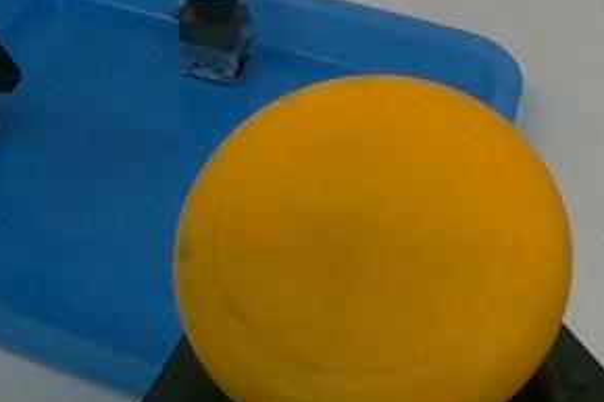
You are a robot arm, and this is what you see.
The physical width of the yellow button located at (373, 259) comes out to 3.6 centimetres.
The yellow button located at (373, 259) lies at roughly 7.0 centimetres from the camera.
